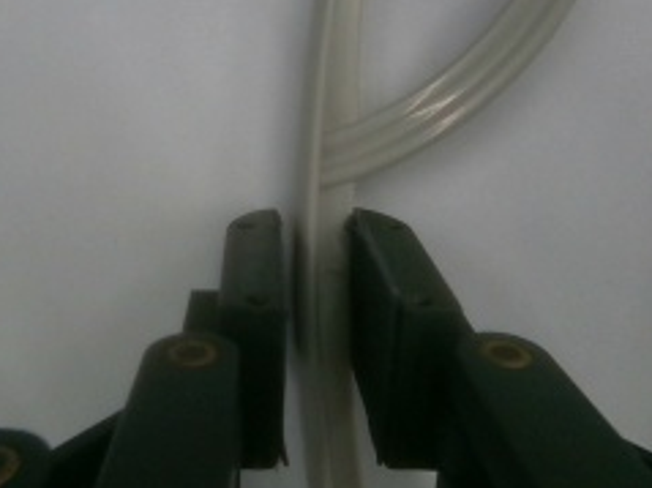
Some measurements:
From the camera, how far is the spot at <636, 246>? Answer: Approx. 11.7 centimeters
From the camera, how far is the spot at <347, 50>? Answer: Approx. 9.6 centimeters
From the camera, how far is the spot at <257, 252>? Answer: Approx. 8.1 centimeters
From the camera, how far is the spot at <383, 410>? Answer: Approx. 7.3 centimeters
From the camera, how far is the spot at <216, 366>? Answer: Approx. 6.2 centimeters
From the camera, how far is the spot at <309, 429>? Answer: Approx. 9.2 centimeters
